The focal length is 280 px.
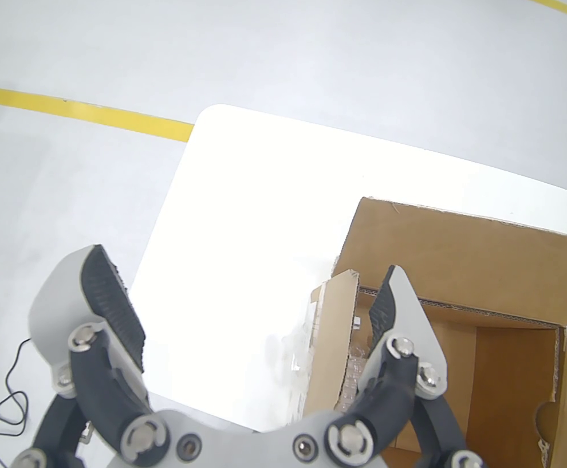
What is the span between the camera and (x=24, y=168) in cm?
55.8

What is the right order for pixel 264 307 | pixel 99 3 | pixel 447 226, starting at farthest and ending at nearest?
pixel 99 3, pixel 264 307, pixel 447 226

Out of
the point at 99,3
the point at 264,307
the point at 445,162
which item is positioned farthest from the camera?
the point at 99,3

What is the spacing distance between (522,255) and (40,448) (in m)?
0.393

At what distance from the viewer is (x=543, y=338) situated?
1.206ft

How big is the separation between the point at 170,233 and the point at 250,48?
525mm

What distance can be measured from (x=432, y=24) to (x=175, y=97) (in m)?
0.708

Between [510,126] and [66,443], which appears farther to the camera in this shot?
[510,126]

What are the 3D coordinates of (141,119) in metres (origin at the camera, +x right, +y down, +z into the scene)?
(-0.328, -0.268, 0.614)

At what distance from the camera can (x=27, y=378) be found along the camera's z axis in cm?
42.8

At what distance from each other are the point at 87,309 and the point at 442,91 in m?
0.855

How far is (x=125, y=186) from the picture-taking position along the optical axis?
55.7 centimetres

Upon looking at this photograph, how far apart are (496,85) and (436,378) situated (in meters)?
0.904

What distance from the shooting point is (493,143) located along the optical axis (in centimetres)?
67.6

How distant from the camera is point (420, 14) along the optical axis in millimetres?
789

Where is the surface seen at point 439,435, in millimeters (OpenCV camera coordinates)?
(45, 57, 76)

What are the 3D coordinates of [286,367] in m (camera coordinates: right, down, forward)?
(0.006, 0.232, 0.462)

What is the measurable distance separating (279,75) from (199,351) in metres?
0.654

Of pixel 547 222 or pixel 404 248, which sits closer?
pixel 404 248

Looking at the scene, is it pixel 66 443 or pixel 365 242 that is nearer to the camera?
pixel 66 443

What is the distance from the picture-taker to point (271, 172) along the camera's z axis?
0.567 meters

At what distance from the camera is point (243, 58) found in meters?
0.699

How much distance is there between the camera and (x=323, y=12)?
769 millimetres
